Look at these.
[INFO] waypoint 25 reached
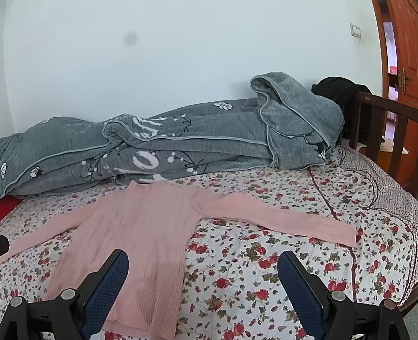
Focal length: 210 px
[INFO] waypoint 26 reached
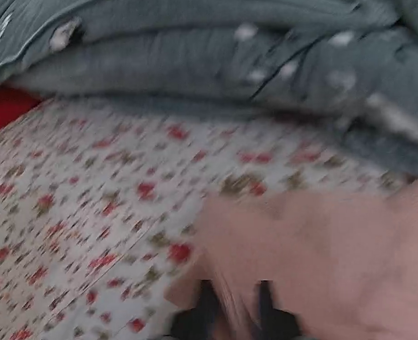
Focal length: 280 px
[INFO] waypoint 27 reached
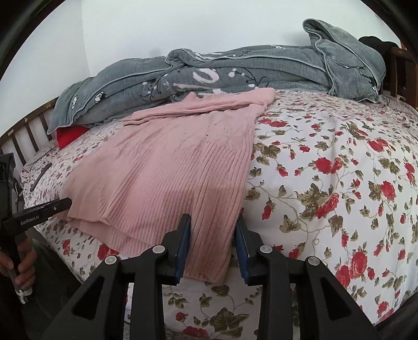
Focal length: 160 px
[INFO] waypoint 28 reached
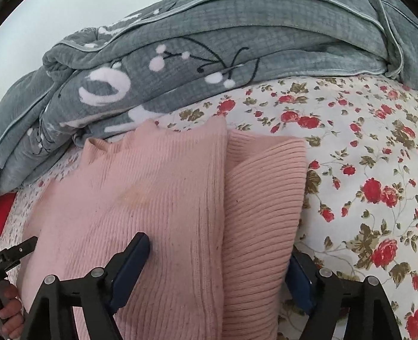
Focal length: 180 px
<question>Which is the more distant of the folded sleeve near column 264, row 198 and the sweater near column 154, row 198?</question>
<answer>the sweater</answer>
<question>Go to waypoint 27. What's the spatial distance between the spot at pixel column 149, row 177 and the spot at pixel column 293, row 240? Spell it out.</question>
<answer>fourteen centimetres</answer>
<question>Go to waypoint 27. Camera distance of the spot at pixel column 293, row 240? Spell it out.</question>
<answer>ten centimetres</answer>
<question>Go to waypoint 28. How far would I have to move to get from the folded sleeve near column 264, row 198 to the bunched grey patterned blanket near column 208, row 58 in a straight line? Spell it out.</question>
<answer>nineteen centimetres</answer>
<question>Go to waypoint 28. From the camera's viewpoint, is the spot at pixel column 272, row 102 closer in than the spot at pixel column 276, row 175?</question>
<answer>no</answer>
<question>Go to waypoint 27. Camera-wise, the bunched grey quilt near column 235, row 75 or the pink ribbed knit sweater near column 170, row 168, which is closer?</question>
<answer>the pink ribbed knit sweater</answer>
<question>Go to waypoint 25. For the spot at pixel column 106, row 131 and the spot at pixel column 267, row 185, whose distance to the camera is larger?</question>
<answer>the spot at pixel column 106, row 131</answer>
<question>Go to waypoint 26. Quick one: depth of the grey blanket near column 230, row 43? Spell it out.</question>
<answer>twenty-seven centimetres</answer>
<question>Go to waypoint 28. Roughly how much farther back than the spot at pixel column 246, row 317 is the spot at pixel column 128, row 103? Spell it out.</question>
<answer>eighteen centimetres</answer>
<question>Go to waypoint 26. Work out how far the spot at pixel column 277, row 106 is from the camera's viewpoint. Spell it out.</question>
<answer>thirty centimetres</answer>
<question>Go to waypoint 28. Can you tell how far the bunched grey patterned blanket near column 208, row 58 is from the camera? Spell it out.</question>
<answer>twenty centimetres</answer>
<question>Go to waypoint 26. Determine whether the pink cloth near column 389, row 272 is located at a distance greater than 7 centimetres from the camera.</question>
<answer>yes</answer>
